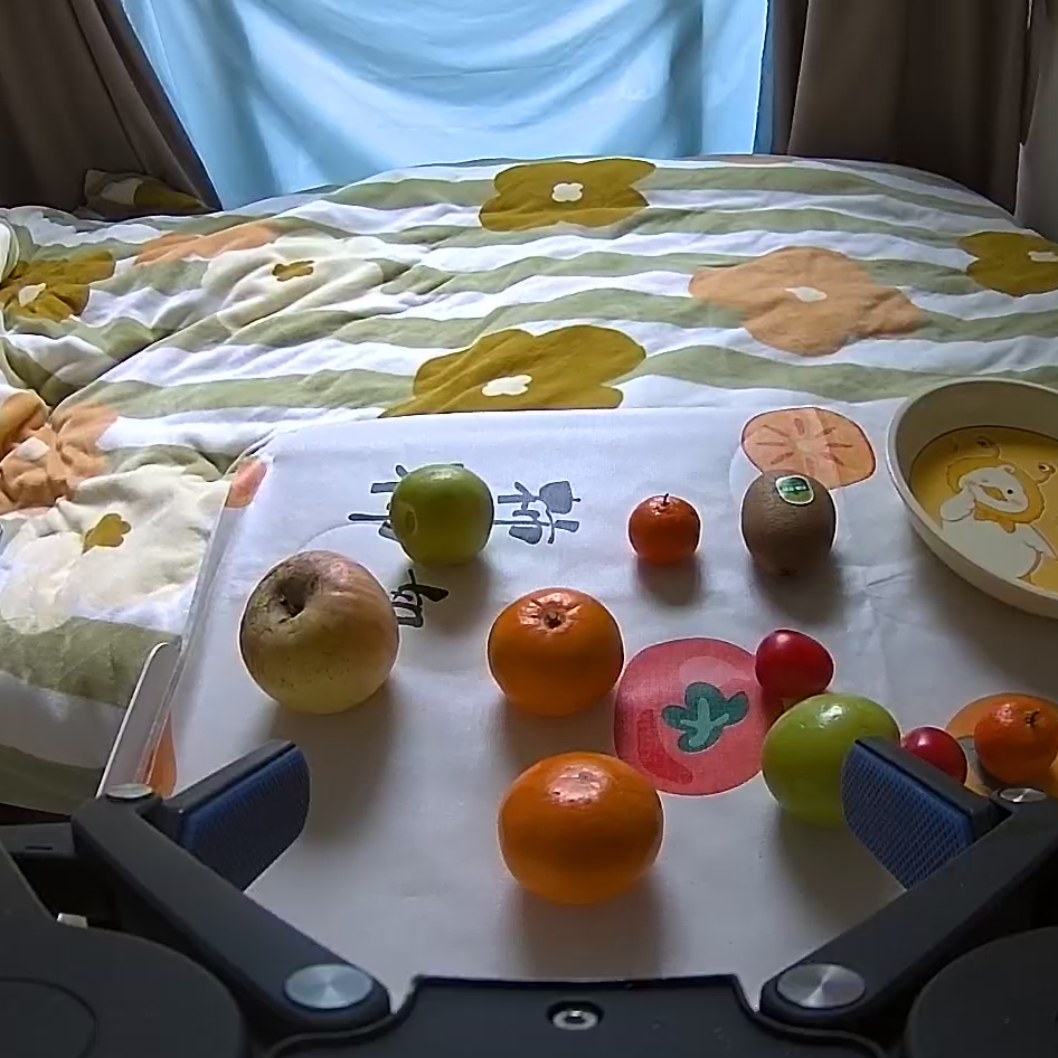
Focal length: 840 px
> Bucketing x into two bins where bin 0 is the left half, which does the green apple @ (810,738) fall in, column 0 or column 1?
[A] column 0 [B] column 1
B
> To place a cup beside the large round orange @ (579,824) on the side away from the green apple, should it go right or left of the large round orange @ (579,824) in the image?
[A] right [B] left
B
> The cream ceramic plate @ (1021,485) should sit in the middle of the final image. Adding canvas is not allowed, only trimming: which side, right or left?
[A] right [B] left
B
